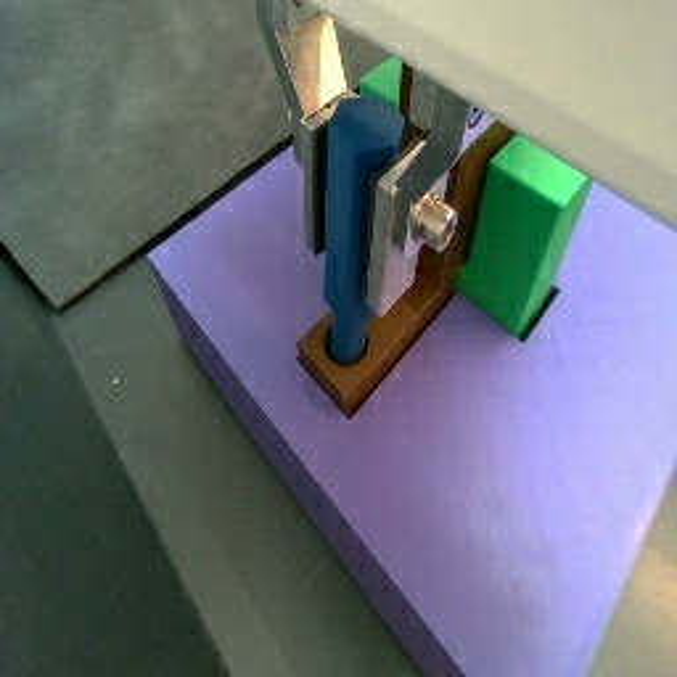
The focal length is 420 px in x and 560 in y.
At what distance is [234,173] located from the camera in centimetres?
33.1

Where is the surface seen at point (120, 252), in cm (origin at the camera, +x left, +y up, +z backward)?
(15.0, 4.8, -29.4)

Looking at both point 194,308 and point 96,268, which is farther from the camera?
point 96,268

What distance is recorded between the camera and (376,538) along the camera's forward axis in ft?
0.485

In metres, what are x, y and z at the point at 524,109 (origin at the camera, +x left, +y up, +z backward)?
(-0.031, 0.028, -0.066)

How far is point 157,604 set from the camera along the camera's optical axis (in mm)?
170

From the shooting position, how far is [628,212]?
8.62 inches

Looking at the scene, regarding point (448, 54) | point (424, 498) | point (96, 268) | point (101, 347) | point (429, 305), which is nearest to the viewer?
point (448, 54)

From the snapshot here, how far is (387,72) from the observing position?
0.626 ft

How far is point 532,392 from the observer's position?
0.561ft

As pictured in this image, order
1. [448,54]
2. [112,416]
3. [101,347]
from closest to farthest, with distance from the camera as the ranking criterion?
[448,54] < [112,416] < [101,347]

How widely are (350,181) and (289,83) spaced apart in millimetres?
29

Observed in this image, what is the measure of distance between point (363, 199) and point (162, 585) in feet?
0.501

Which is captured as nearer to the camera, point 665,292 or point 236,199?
point 665,292

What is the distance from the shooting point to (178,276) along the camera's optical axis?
8.47 inches

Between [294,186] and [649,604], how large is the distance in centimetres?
23.2

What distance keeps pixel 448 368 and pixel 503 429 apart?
0.096ft

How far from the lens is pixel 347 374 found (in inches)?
6.68

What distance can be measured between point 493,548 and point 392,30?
126 millimetres

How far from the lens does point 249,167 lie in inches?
13.57

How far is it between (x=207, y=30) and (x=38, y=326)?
0.672 feet

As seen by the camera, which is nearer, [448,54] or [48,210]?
[448,54]

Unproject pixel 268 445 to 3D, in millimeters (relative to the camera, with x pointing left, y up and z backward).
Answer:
(30, -38, -200)
